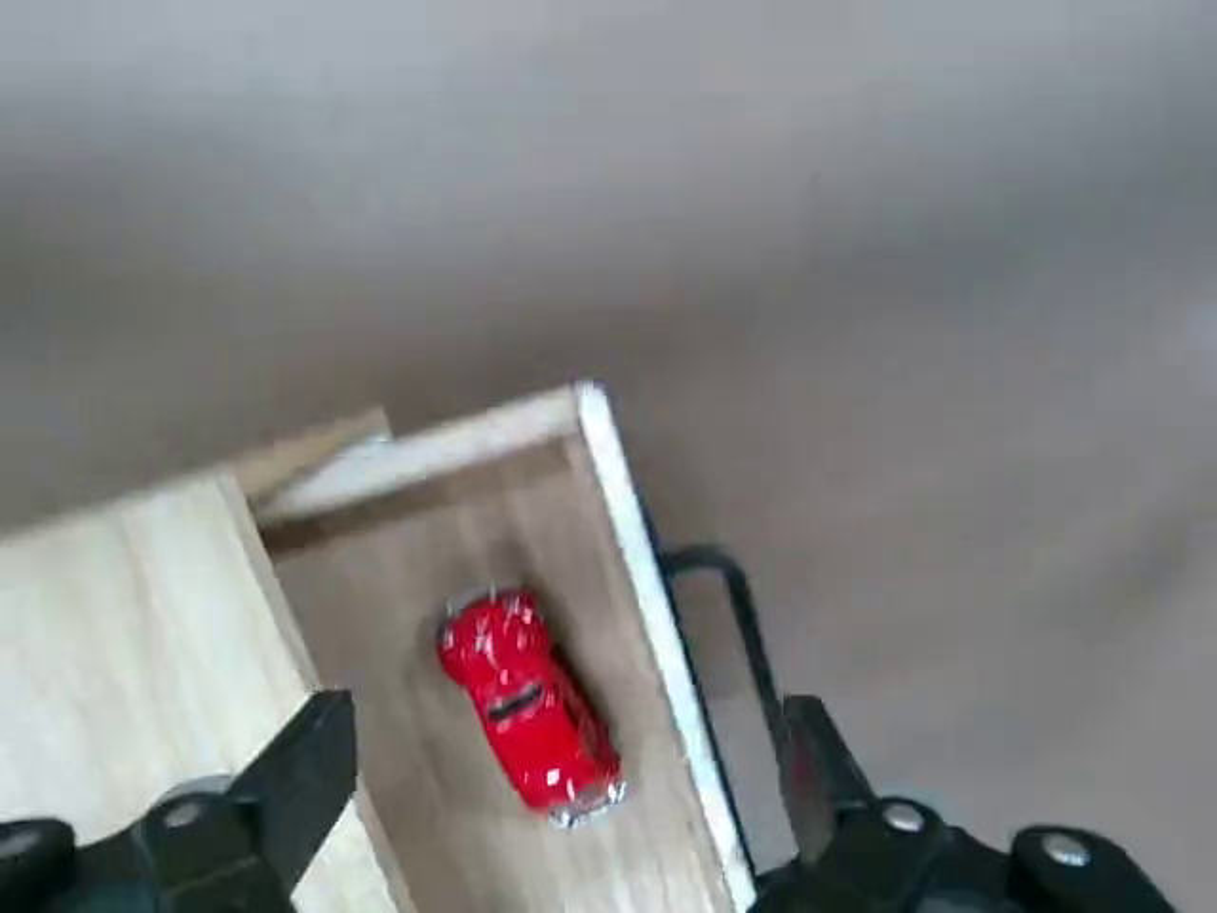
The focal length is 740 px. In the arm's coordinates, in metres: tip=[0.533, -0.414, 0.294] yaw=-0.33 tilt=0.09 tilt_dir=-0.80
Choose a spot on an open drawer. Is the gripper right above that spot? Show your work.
Open drawer: at (628, 569)
Spot straight below the gripper: (567, 470)
Offset right in the picture: about 0.024 m
Offset up in the picture: about -0.013 m
Picture right, in the arm's axes = (cos(yaw), sin(yaw)) = (cos(-0.33), sin(-0.33)) = (0.946, -0.324)
Picture up, in the arm's axes = (-sin(yaw), cos(yaw)) = (0.324, 0.946)
Move = offset right * picture right + offset up * picture up = 0.024 * (0.946, -0.324) + (-0.013) * (0.324, 0.946) = (0.018, -0.020) m
New position = tip + move = (0.533, -0.414) + (0.018, -0.020) = (0.551, -0.434) m
Length of the move = sqrt(0.018^2 + (-0.020)^2) = 0.027 m
Lined up (within 0.02 m)? 0.027 >= 0.02, so no
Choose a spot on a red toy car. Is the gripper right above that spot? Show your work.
Red toy car: at (527, 704)
Spot straight below the gripper: (567, 470)
Offset right in the picture: about -0.019 m
Offset up in the picture: about -0.078 m
Picture right, in the arm's axes = (cos(yaw), sin(yaw)) = (cos(-0.33), sin(-0.33)) = (0.946, -0.324)
Picture up, in the arm's axes = (-sin(yaw), cos(yaw)) = (0.324, 0.946)
Move = offset right * picture right + offset up * picture up = -0.019 * (0.946, -0.324) + (-0.078) * (0.324, 0.946) = (-0.043, -0.068) m
New position = tip + move = (0.533, -0.414) + (-0.043, -0.068) = (0.490, -0.482) m
Length of the move = sqrt((-0.043)^2 + (-0.068)^2) = 0.080 m
Lined up (within 0.02 m)? 0.080 >= 0.02, so no
